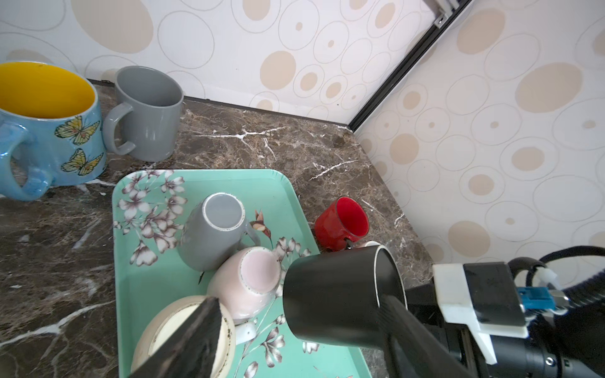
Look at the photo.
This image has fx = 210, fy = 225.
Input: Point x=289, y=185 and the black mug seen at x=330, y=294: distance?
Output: As the crow flies, point x=289, y=185 to the black mug seen at x=330, y=294 is 31 centimeters.
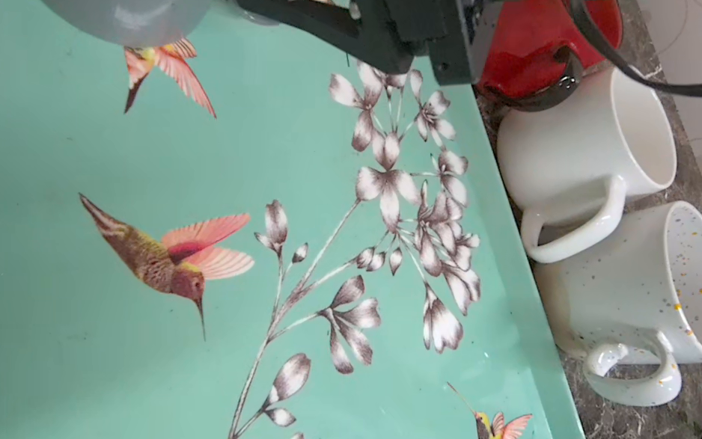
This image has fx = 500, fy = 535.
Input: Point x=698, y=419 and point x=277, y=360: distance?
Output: As the crow flies, point x=698, y=419 to point x=277, y=360 is 44 centimeters.
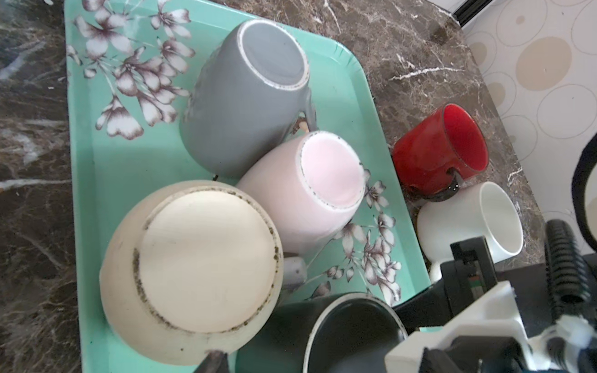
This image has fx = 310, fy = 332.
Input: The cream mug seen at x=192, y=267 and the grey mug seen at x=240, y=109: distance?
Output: As the crow flies, the cream mug seen at x=192, y=267 to the grey mug seen at x=240, y=109 is 11 centimeters.
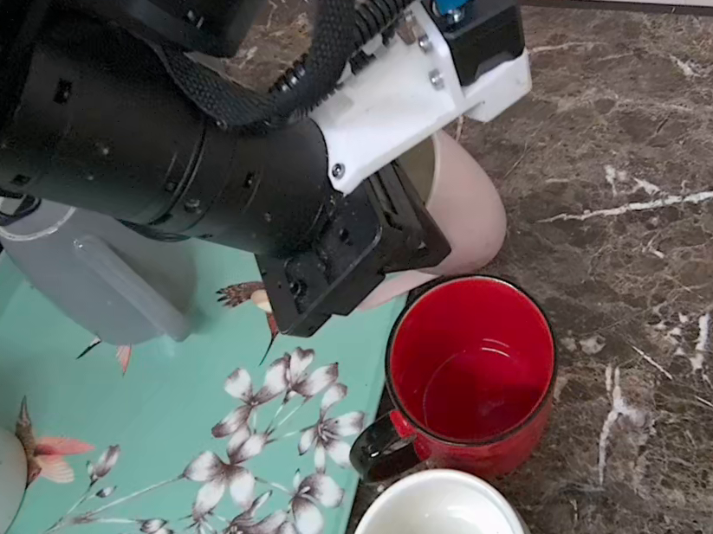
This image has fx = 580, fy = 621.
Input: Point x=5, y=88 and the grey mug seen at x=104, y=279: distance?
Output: As the crow flies, point x=5, y=88 to the grey mug seen at x=104, y=279 is 24 centimeters.
